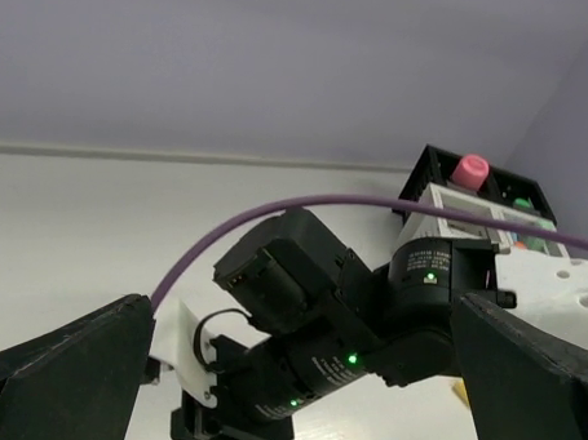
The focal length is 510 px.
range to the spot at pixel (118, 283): 54.3 cm
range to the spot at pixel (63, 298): 50.7 cm
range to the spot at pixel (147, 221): 62.8 cm
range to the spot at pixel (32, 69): 64.7 cm
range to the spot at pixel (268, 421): 34.7 cm
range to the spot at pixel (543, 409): 8.7 cm
